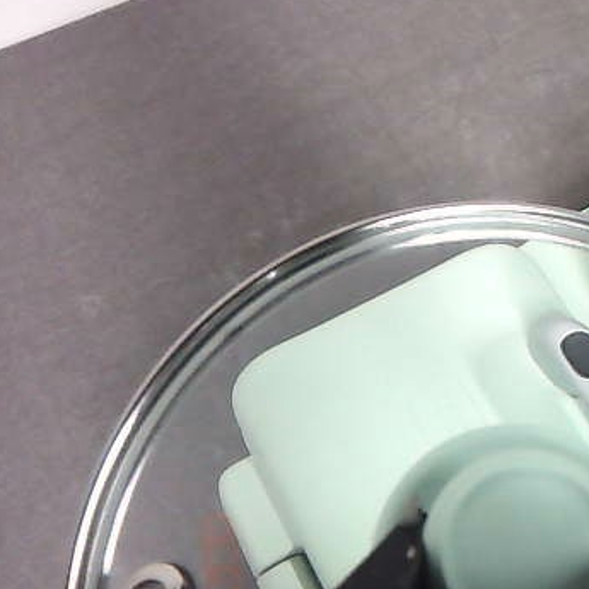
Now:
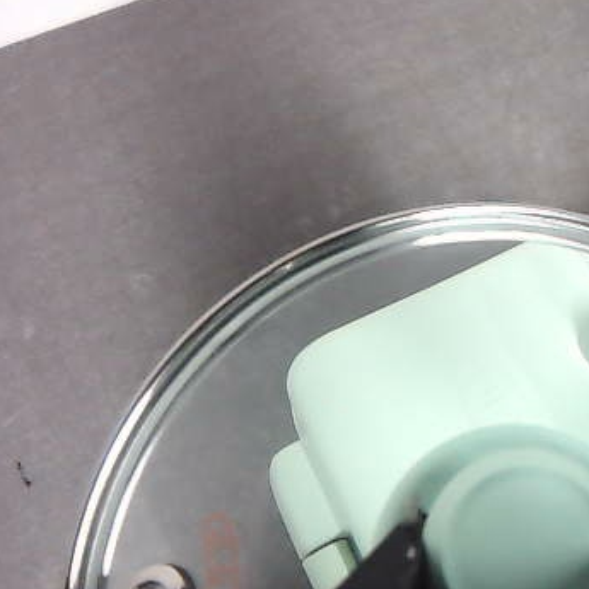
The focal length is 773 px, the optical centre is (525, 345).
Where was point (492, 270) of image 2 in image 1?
[440, 277]
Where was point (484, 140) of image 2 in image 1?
[434, 146]
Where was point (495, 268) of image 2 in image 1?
[443, 275]
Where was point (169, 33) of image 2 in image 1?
[113, 51]
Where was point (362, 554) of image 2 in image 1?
[316, 569]
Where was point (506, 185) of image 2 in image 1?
[458, 190]
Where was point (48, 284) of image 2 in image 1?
out of view
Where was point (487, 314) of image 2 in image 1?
[436, 322]
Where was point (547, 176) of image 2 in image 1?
[499, 180]
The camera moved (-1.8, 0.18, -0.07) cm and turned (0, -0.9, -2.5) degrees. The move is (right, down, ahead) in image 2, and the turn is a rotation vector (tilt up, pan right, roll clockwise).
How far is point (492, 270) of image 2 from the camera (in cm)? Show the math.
Same point in image 1: (440, 277)
Lens distortion: small
With the camera's turn undone = (440, 277) rotated by (0, 0.9, 2.5) degrees = (455, 274)
Shift in x = 455 - 492 = -37 px
Pixels from centre = 455 - 525 = -70 px
Depth = (focal length * move right - pixels from centre * move ahead) / shift = (773 * (-1.8) - (-70) * (-0.07)) / (-37) = (-1391.4 - 4.9) / (-37) = -1396.3 / (-37) = 37.7 cm
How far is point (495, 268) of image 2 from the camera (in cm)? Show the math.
Same point in image 1: (443, 275)
Lens distortion: small
With the camera's turn undone = (443, 275) rotated by (0, 0.9, 2.5) degrees = (458, 272)
Shift in x = 458 - 495 = -37 px
Pixels from centre = 458 - 525 = -67 px
Depth = (focal length * move right - pixels from centre * move ahead) / shift = (773 * (-1.8) - (-67) * (-0.07)) / (-37) = (-1391.4 - 4.69) / (-37) = -1396.09 / (-37) = 37.7 cm
